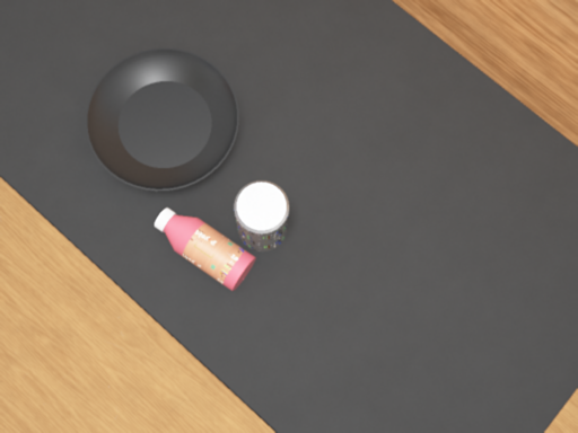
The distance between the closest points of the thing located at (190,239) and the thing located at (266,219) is 0.9 centimeters.
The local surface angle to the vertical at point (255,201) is 90°.
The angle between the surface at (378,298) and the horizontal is 0°.
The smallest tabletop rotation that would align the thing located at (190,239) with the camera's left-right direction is 34°.
